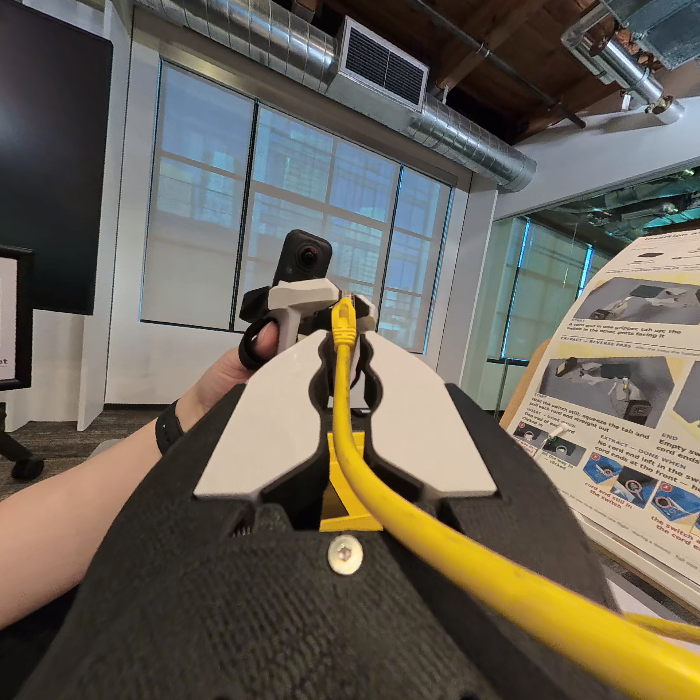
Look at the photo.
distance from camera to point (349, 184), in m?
About 3.02 m.
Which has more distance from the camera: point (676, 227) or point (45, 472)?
Point (676, 227).
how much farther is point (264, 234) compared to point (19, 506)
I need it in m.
About 2.55 m.
